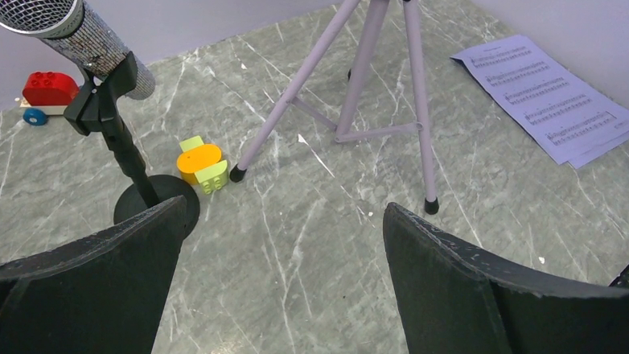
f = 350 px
To keep the microphone near <34, 3> from colliding with the orange-and-yellow-green block near <202, 166>, which sideways direction in the image should it not be moved, right or left?
Right.
If the orange-and-yellow-green block near <202, 166> and the microphone near <34, 3> were both pushed rightward across the camera's view, which of the microphone near <34, 3> or the orange-and-yellow-green block near <202, 166> would be in the lead?
The orange-and-yellow-green block.
A scanner reads this picture one horizontal line at a time, beginning with the top line. Which of the microphone near <34, 3> or the orange-and-yellow-green block near <202, 166> does it reach first?
The microphone.
